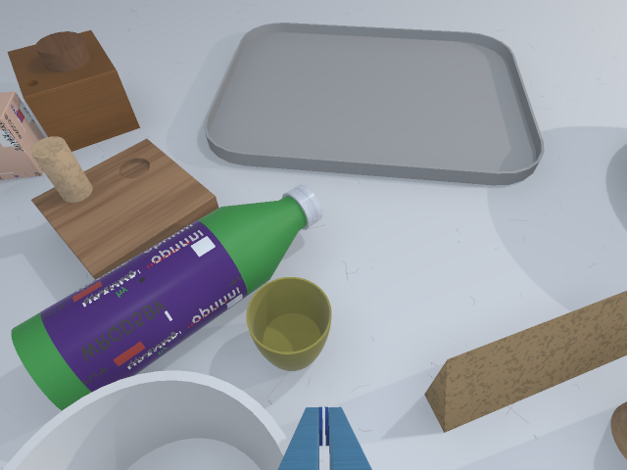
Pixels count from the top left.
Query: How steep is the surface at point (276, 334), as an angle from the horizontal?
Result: 0°
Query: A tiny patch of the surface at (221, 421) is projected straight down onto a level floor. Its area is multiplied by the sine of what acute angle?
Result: 9°
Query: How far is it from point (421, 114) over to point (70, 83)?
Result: 313 mm
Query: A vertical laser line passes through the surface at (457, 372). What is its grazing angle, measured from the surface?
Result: 22°
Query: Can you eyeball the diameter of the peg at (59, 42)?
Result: 37 mm
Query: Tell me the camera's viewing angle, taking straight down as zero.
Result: 38°
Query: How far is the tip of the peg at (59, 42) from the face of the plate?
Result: 17 mm
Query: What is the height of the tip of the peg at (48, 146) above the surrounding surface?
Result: 42 mm
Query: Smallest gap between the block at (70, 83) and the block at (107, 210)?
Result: 67 mm
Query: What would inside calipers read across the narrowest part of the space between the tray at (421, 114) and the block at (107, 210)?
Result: 46 mm
